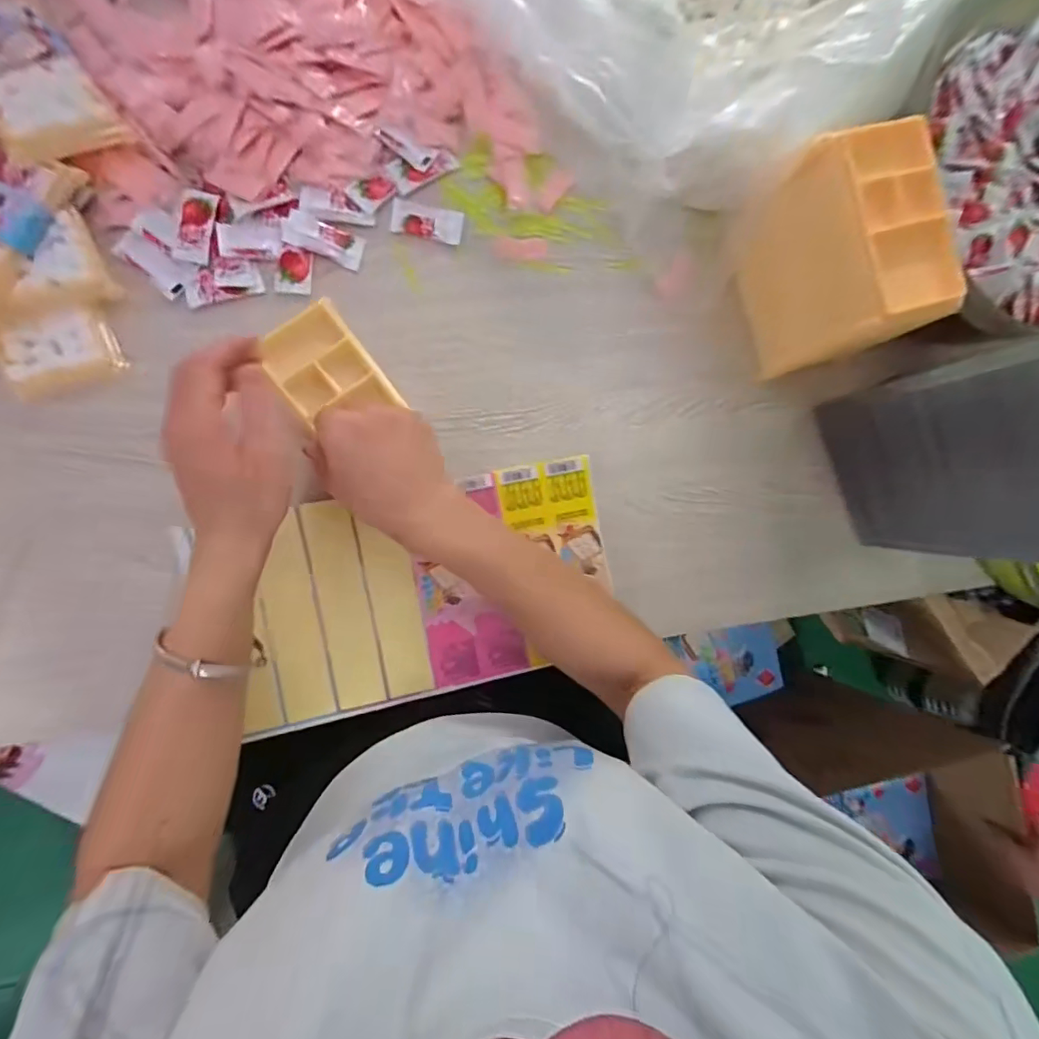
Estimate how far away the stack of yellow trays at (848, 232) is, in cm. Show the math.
Endpoints: (733, 275), (948, 213)
Physical span ≈ 17.6 cm
Span in the image = √((948 − 733)² + (275 − 213)²) = 224 px
Focal length ≈ 500 px
Depth = focal length × physical span ÷ span in the image = 500 × 17.6 ÷ 224 = 39.3 cm
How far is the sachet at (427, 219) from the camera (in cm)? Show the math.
Endpoints: (391, 214), (463, 230)
Physical span ≈ 6.1 cm
Span in the image = √((463 − 391)² + (230 − 214)²) = 74 px
Depth = focal length × physical span ÷ span in the image = 500 × 6.1 ÷ 74 = 41.2 cm
